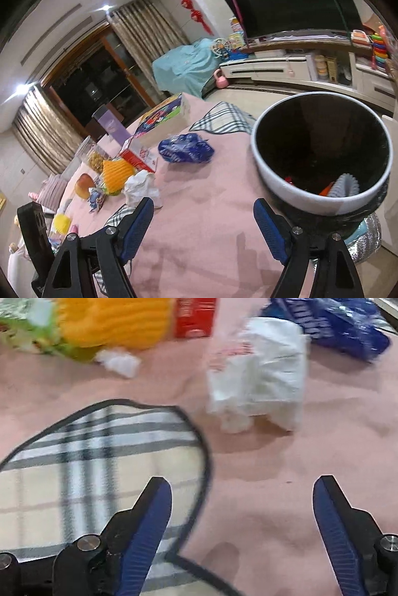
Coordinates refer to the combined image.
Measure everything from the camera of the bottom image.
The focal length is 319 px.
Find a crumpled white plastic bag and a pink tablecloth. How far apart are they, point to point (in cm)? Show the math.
Crumpled white plastic bag: at (260, 373), depth ≈ 15.9 cm
Pink tablecloth: at (358, 455), depth ≈ 19.3 cm
Gap across the image ≈ 8.2 cm
Depth gap = 19.3 - 15.9 = 3.4 cm
Distance = √(gap across the image² + depth gap²) = √(8.2² + 3.4²) = 8.9 cm
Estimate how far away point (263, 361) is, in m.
0.159
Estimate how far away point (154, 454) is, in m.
0.167
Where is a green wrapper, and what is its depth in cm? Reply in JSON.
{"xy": [23, 319], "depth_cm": 16.9}
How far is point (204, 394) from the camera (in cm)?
20.5
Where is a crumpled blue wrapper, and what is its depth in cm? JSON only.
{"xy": [327, 314], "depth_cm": 23.1}
